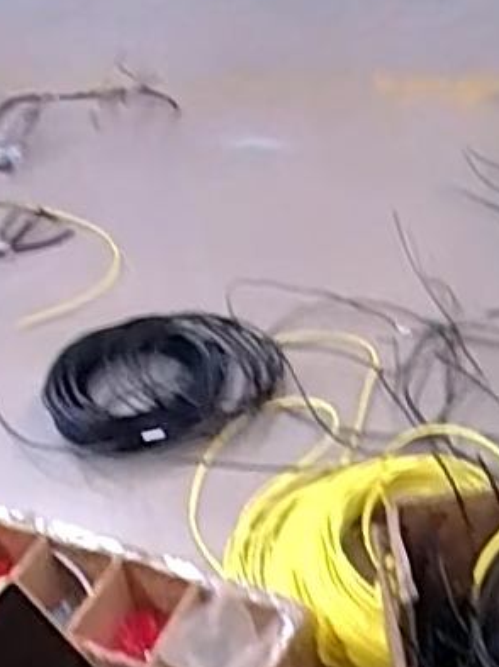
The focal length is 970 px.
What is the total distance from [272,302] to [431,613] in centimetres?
60.7

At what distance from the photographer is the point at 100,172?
1.62 meters

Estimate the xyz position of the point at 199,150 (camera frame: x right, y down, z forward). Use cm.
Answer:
(-8.5, -31.3, 164.3)

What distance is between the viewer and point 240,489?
99.3 centimetres

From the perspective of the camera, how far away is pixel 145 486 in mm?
1009

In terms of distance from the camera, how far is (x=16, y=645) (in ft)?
2.45

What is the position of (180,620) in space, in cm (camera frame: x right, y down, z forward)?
(-5.4, 22.7, 78.1)

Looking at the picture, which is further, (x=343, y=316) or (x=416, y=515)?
(x=343, y=316)

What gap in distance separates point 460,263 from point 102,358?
50.8 cm

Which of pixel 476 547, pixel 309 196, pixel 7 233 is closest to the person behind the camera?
pixel 476 547

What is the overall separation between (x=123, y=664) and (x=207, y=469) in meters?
0.27

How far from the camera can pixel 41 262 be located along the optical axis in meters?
1.35

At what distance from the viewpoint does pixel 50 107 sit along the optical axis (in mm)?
1640

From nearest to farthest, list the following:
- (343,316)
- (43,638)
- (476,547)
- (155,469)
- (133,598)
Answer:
(476,547) → (43,638) → (133,598) → (155,469) → (343,316)

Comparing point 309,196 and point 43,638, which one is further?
point 309,196

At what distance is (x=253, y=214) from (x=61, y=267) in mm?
398

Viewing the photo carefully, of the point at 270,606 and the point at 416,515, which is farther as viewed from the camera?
the point at 270,606

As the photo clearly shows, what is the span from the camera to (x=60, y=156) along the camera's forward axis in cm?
160.9

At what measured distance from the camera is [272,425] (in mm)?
1074

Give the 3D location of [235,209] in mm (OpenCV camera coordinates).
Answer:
(-24, -208, 1611)

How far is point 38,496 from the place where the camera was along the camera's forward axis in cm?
102.6

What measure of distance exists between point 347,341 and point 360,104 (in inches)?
21.14

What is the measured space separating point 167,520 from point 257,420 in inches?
6.20
